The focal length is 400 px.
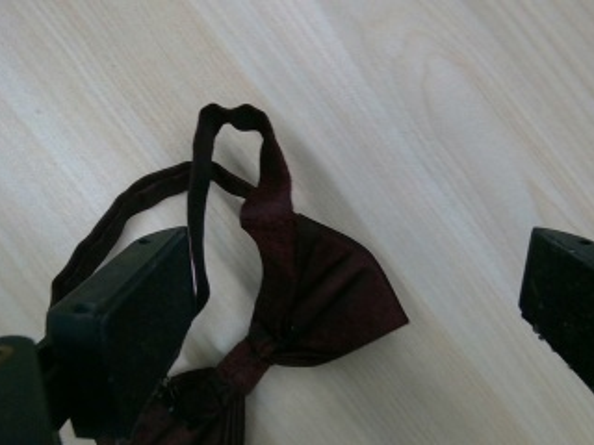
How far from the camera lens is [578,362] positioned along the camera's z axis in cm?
7.6

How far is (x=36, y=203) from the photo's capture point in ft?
0.537

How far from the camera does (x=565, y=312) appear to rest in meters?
0.080

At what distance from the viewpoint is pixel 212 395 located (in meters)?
0.157

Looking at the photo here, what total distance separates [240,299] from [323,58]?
0.349 ft

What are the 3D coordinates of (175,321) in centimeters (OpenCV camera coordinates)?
(-2.6, 2.1, 8.8)

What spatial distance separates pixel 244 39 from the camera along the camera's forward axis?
0.555 feet

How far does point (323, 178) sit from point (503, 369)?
0.112 meters

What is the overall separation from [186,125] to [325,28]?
0.234ft

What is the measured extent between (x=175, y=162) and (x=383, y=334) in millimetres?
108

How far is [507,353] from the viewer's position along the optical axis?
0.548 ft

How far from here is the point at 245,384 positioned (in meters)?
0.158

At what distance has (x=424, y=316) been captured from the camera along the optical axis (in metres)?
0.167

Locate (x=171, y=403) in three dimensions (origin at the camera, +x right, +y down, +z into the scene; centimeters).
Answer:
(-4.8, 6.9, 15.7)
